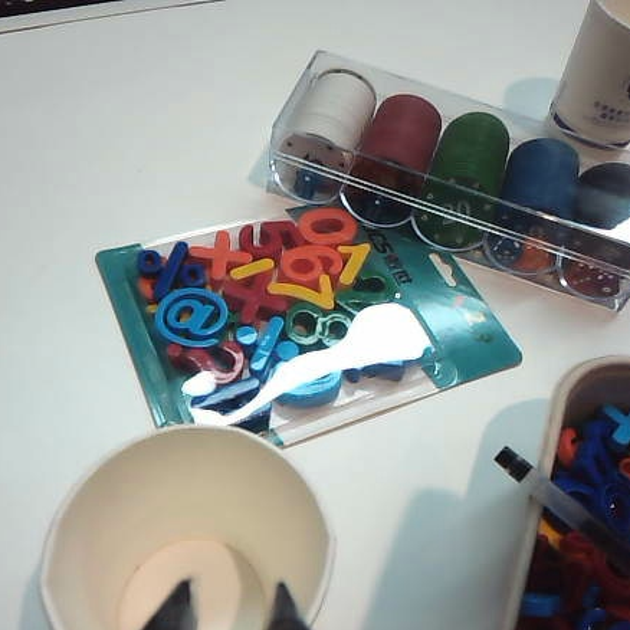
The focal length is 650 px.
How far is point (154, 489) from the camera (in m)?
0.205
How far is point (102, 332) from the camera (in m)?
0.303
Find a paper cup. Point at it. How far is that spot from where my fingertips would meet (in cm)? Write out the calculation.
Where the fingertips would meet: pixel (231, 608), depth ~ 9.5 cm
Paper cup: pixel (84, 496), depth ~ 17.8 cm
Ahead = object depth - fingertip depth = 17.8 - 9.5 = 8.3 cm
Right of the fingertips ~ -4.8 cm
Down from the fingertips ~ 0.3 cm
Straight-line distance = sqrt(ahead**2 + right**2 + down**2) = sqrt(8.3**2 + (-4.8)**2 + 0.3**2) = 9.6 cm
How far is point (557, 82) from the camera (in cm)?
45.9
